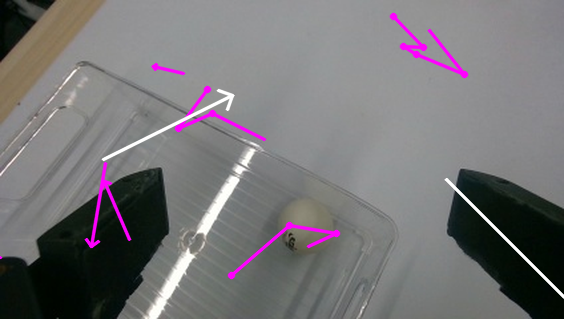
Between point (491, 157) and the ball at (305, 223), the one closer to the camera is the ball at (305, 223).
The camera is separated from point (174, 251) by 9.7 inches.
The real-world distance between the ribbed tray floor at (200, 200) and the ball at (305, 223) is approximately 4.2 inches.
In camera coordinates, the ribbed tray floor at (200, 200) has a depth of 10.1 inches.
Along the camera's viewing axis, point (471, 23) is 11.1 inches out.
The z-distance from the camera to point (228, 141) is 10.7 inches.
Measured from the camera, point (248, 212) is 9.8 inches away.
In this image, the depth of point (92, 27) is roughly 13.4 inches.
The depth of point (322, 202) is 9.7 inches.
